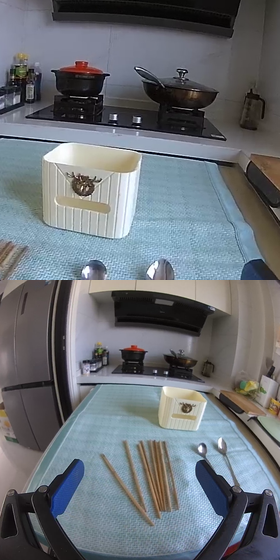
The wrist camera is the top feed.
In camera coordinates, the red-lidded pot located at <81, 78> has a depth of 114.0 centimeters.
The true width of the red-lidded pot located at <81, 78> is 20.9 centimeters.
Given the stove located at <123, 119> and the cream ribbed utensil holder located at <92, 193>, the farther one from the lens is the stove.
